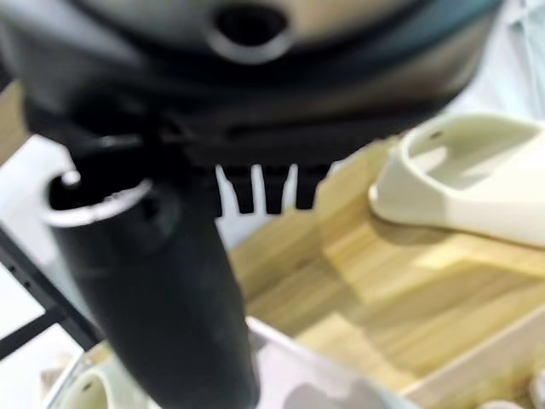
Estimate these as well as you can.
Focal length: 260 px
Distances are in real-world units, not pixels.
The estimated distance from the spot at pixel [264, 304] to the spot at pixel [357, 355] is 15.3 cm.
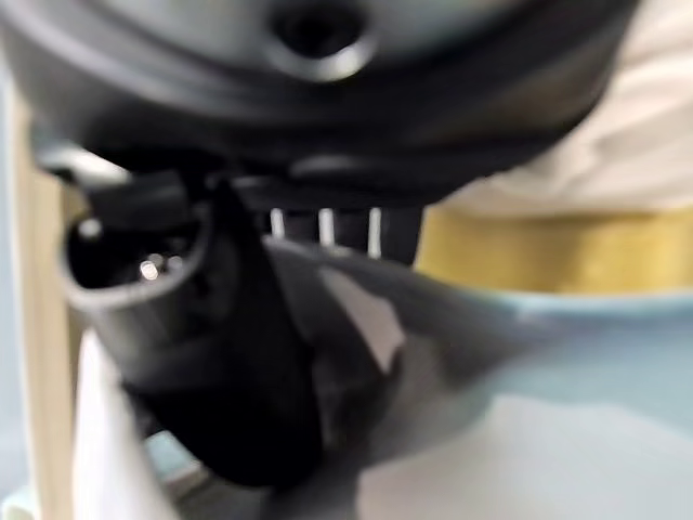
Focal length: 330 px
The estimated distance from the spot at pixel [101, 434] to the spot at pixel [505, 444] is 9.1 cm.
